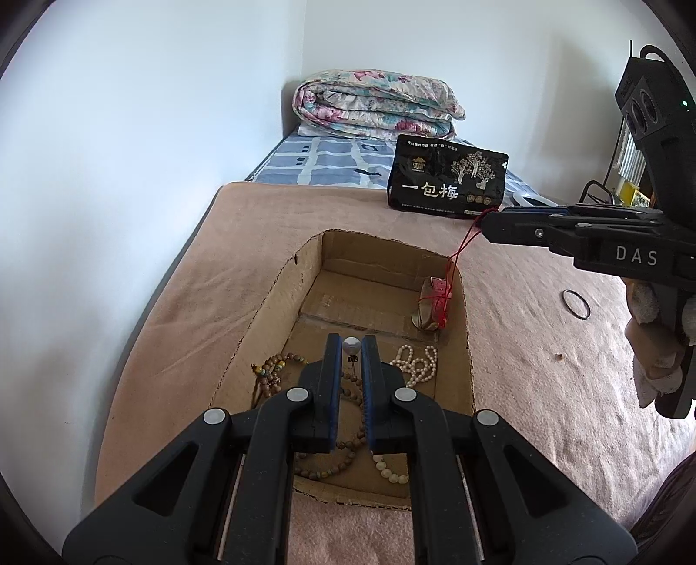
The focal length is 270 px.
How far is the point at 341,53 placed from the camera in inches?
44.39

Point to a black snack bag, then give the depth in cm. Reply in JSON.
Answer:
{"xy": [448, 183], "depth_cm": 46.7}

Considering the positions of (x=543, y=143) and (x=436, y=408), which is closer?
(x=436, y=408)

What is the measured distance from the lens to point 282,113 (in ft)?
3.072

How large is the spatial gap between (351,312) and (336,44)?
5.088ft

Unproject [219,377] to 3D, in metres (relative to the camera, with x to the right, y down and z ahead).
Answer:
(-0.124, 0.099, 0.221)

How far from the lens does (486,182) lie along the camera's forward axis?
461 millimetres

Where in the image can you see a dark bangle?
(577, 304)

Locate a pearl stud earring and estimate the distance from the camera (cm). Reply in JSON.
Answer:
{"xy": [351, 346], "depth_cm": 11.8}

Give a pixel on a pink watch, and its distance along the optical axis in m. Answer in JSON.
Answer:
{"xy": [433, 304], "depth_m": 0.249}

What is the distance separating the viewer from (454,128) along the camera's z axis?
1.017 metres

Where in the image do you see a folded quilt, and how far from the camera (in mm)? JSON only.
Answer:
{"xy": [374, 104], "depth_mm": 957}

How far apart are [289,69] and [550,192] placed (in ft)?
6.807

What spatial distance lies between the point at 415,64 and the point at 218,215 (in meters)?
1.465

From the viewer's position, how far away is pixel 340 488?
153mm

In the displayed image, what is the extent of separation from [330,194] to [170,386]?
44.6cm

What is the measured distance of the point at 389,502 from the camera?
13.8 cm

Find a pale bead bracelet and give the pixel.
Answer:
(389,472)

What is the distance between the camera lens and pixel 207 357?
9.24 inches

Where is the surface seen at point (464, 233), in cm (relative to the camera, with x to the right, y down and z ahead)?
(21.6, -7.5, 46.7)

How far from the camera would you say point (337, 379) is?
9.1cm

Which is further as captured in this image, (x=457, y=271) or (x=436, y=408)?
(x=457, y=271)

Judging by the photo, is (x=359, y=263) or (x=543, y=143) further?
(x=543, y=143)
